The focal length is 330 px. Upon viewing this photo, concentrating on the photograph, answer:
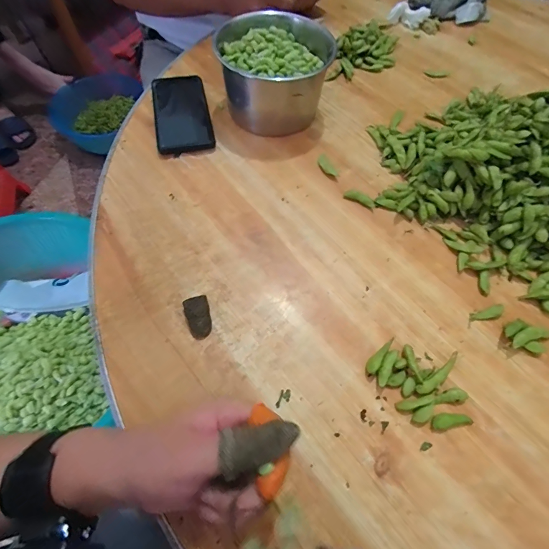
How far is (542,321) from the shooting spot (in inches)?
13.59

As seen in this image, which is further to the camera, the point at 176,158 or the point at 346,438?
the point at 176,158

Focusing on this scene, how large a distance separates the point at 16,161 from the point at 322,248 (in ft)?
5.356

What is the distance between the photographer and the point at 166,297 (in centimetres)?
34.2

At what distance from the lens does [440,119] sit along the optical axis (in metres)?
0.502

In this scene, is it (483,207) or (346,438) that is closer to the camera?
(346,438)

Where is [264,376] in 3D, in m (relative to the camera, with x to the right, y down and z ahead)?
(-0.010, 0.096, 0.310)

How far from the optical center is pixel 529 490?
0.274 m

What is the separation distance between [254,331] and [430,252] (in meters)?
0.223

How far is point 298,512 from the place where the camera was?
10.26 inches

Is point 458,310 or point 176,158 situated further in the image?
point 176,158

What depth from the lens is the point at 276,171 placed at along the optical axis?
0.435 meters

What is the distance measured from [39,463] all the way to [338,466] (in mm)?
221

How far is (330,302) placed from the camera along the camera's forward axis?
349 mm

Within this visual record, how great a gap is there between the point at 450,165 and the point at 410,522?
1.201 ft

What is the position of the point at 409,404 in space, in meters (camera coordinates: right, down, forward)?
(0.122, 0.117, 0.298)

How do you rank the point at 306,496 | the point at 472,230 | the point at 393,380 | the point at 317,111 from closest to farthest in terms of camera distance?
1. the point at 306,496
2. the point at 393,380
3. the point at 472,230
4. the point at 317,111

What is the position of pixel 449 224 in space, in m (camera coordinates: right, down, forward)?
(0.214, -0.062, 0.404)

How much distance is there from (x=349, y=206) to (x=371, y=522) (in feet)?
1.045

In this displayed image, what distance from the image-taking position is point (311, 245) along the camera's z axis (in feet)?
1.255

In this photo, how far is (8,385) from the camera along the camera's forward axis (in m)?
0.474

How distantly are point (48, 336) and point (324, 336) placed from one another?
1.527 ft

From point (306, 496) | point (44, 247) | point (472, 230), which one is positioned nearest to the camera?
point (306, 496)
